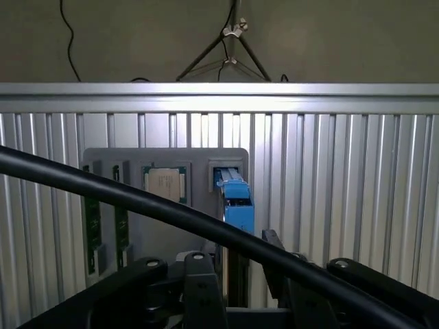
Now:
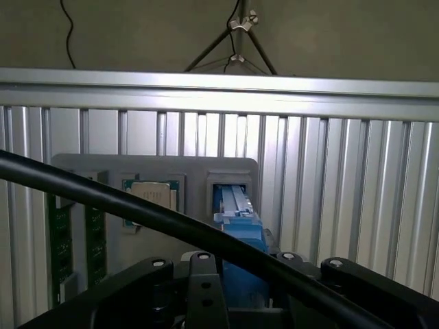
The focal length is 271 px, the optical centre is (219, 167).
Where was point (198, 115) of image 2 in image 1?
[201, 115]
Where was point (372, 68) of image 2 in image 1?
[356, 66]
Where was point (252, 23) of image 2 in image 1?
[242, 30]
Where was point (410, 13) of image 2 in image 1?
[389, 14]
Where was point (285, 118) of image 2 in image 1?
[270, 115]
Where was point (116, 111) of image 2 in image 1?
[136, 114]
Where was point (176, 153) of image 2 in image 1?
[185, 145]
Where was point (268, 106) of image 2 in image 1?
[256, 106]
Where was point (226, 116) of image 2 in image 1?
[224, 115]
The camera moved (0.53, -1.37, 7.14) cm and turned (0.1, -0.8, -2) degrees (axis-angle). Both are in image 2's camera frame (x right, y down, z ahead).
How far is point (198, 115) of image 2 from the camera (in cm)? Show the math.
In image 1: (201, 115)
Lens distortion: small
With the camera's turn undone = (201, 115) rotated by (-0.1, 0.8, 2) degrees = (207, 115)
Disparity in x = 207 - 198 = 9 px, too small to triangulate
Depth: about 26.9 cm
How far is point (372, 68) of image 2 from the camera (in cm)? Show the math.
In image 1: (356, 66)
Lens distortion: small
With the camera's turn undone = (356, 66) rotated by (-0.1, 0.8, 2) degrees = (364, 71)
Disparity in x = 364 - 372 = -8 px, too small to triangulate
Depth: about 110.4 cm
